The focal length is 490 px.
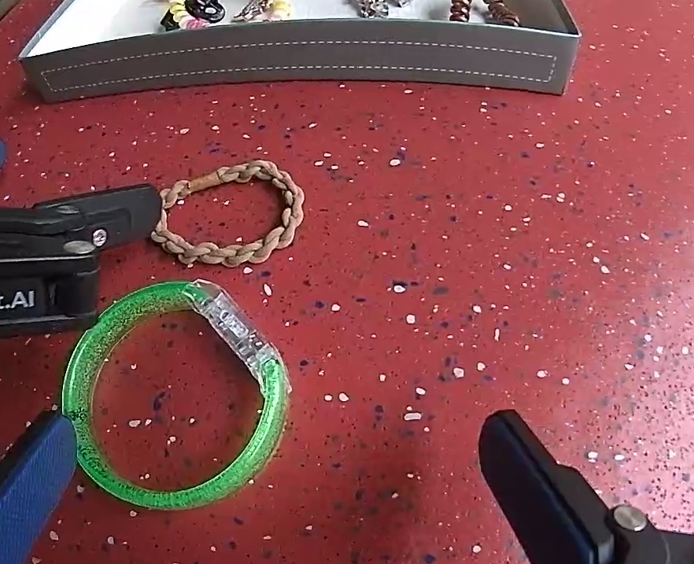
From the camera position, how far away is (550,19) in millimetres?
211

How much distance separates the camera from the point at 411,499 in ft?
0.431

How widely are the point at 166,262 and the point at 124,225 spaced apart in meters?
0.038

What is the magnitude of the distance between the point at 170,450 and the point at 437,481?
8.3 cm

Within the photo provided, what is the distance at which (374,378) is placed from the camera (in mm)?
150

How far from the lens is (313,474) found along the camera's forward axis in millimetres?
136

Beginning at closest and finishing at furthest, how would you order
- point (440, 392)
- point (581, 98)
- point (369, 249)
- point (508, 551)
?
point (508, 551) → point (440, 392) → point (369, 249) → point (581, 98)

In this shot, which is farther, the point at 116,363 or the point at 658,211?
the point at 658,211

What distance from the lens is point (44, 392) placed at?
0.148 m

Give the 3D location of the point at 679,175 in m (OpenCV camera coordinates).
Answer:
(0.162, -0.050, 0.189)

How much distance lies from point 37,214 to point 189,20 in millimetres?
176

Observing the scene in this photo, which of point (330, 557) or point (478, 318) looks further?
point (478, 318)

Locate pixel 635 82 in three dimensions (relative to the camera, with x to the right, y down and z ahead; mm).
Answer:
(166, -109, 221)

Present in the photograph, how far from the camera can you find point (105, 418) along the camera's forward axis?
144mm

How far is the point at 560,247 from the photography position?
171 mm

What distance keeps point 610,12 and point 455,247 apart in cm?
24.1

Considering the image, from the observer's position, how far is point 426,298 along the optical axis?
0.163 metres
